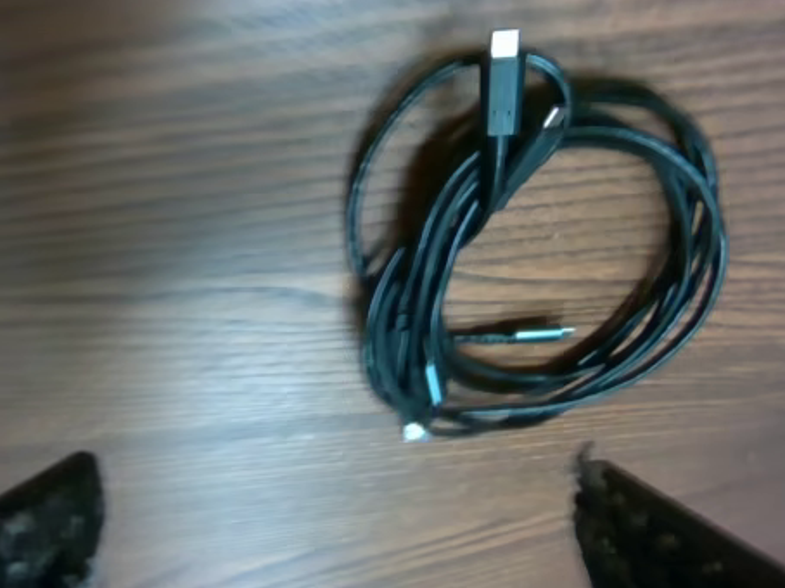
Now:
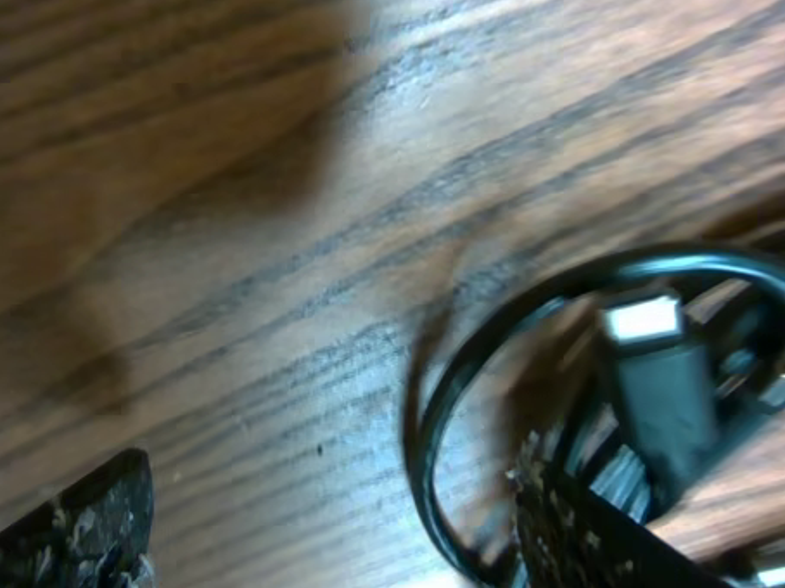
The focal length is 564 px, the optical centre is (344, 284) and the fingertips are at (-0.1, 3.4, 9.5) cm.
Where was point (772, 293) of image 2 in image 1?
[555, 82]
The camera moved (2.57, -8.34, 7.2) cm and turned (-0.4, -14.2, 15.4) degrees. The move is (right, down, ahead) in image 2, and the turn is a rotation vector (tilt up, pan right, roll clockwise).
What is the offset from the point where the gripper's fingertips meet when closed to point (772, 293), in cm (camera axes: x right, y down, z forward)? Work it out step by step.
Match in image 1: (555, 82)
Lens distortion: small
Corrected for the turn = (555, 82) rotated by (0.4, 14.2, -15.4) degrees = (659, -23)
Shift in y = -23 - 293 = -316 px
Pixels from centre = -23 - 284 = -307 px
Depth = (focal length · move down - pixels from centre · move ahead) / shift = (564 · (-8.34) - (-307) · 7.2) / (-316) = (-4703.76 - (-2210.4)) / (-316) = -2493.36 / (-316) = 7.9 cm
Right of the camera = (x - centre x) · depth / focal length = (772 - 344) · 7.9 / 564 = 6.0 cm
Down from the camera = (y - centre y) · depth / focal length = (293 - 284) · 7.9 / 564 = 0.1 cm
Offset = (right, down, depth) - fingertips = (6.0, 0.1, 7.9) - (-0.1, 3.4, 9.5) = (6.1, -3.3, -1.6) cm
If I closed now, would that point be between the fingertips? no
